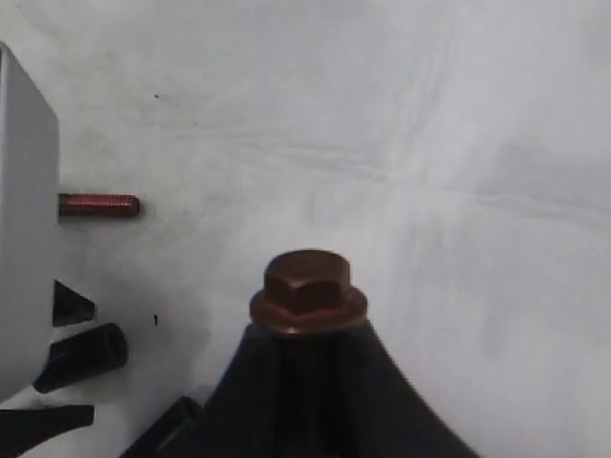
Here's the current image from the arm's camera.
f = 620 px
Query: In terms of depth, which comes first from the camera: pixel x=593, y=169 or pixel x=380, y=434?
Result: pixel x=380, y=434
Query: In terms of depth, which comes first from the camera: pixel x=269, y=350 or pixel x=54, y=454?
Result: pixel x=269, y=350
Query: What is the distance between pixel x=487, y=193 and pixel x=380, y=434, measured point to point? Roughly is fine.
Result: roughly 7 in
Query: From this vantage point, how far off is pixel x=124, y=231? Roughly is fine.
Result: roughly 10 in
